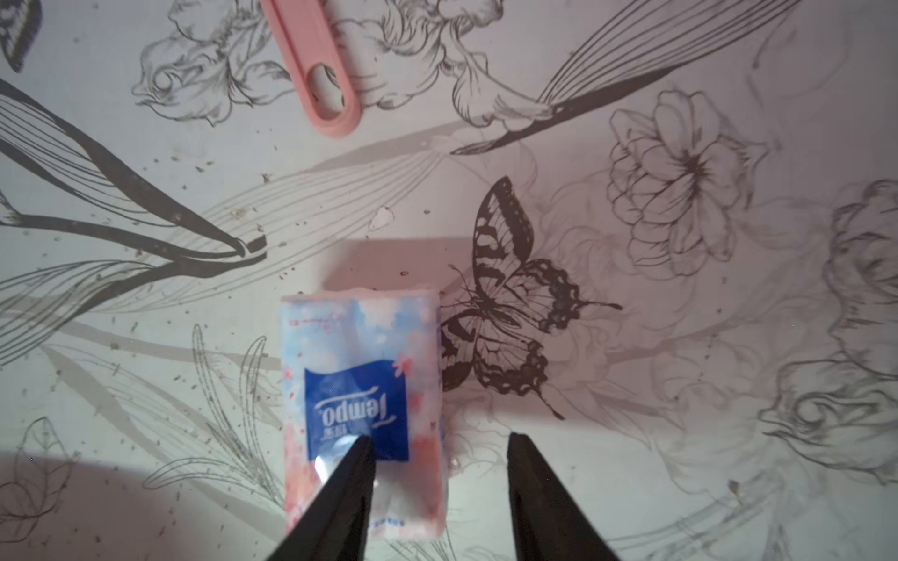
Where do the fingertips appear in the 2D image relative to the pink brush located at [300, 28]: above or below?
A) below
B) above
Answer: A
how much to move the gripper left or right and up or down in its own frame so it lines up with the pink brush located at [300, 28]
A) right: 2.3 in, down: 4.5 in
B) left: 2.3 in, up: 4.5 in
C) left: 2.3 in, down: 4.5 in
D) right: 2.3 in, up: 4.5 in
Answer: B
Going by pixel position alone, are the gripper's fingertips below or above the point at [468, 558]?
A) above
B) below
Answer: A
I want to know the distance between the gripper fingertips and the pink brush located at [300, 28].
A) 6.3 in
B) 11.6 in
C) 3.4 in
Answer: A
